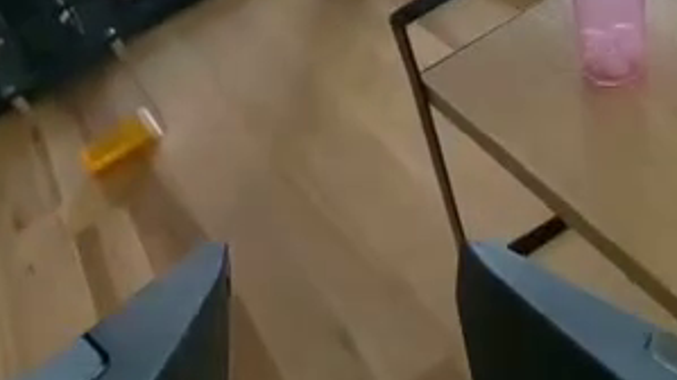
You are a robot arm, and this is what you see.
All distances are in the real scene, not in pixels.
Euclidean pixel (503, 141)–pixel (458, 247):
15 cm.
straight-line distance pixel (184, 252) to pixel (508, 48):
28 cm.
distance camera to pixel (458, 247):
42 cm.
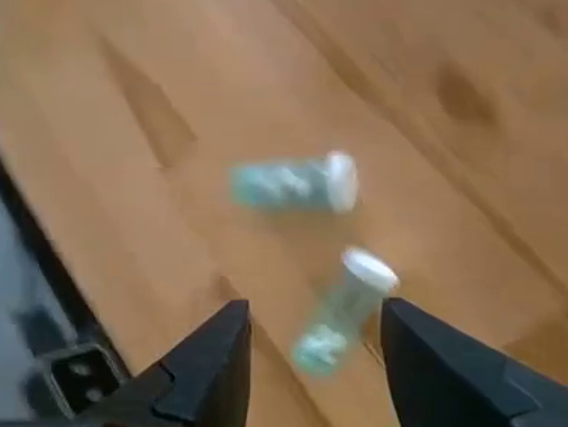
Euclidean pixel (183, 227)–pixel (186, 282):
3 cm.
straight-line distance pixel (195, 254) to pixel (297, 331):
8 cm.
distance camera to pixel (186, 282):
29 cm.
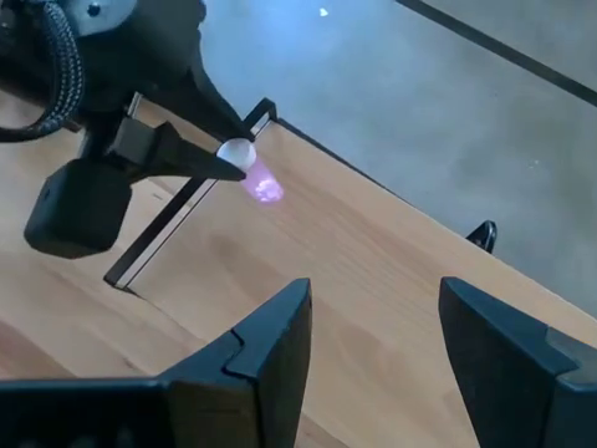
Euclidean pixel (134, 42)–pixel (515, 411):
20 cm.
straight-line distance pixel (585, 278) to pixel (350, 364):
137 cm.
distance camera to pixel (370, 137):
152 cm.
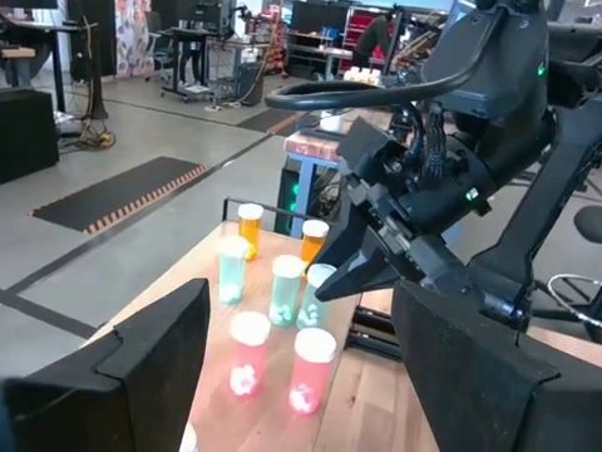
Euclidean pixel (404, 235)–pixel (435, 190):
4 cm.
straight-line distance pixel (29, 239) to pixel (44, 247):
15 cm.
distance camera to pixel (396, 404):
50 cm.
